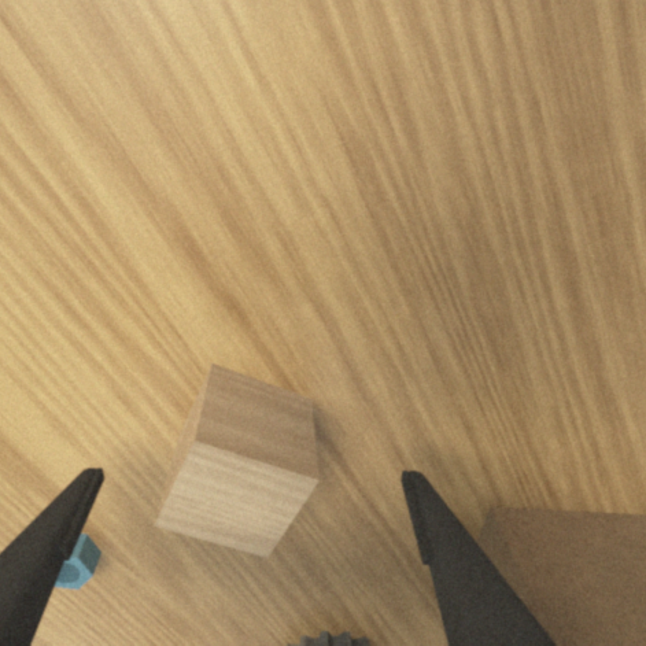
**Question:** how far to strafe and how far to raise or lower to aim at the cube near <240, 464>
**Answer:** left: 0.2 centimetres, up: 1.4 centimetres

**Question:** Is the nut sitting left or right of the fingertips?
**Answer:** left

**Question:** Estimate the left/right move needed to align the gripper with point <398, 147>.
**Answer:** right: 3.6 centimetres

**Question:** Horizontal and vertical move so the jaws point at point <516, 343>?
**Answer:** right: 7.8 centimetres, up: 2.8 centimetres

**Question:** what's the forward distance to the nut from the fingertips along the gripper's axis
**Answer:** 1.3 centimetres

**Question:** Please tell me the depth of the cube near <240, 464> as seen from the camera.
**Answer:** 12.0 centimetres

